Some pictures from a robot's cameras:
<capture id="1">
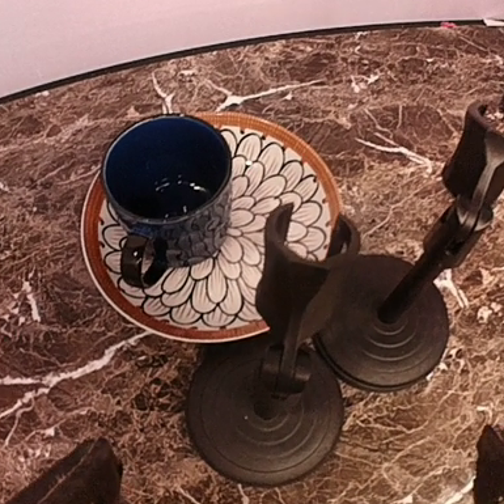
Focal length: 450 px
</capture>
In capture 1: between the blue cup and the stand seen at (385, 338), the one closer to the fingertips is the stand.
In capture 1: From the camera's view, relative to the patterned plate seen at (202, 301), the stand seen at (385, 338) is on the right.
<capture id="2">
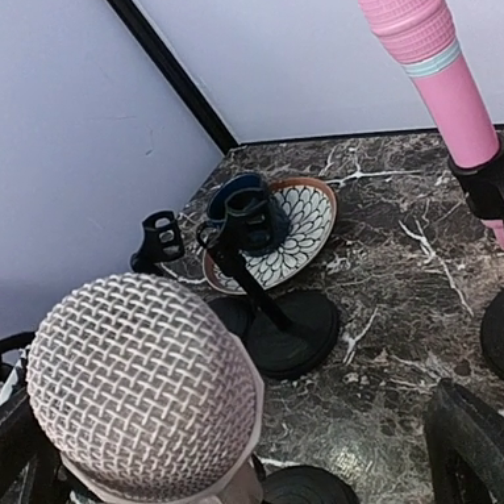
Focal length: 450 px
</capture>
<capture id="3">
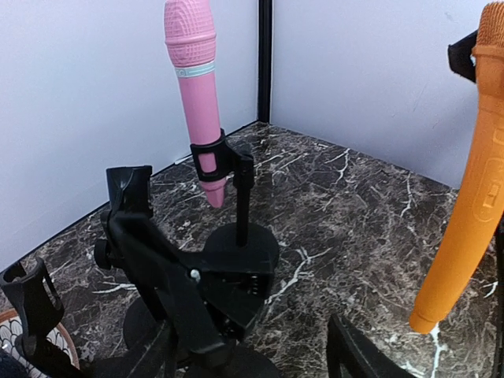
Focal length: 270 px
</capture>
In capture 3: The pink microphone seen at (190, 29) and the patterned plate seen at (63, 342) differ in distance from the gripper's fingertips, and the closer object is the pink microphone.
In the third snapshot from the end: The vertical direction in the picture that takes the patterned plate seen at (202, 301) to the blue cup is up.
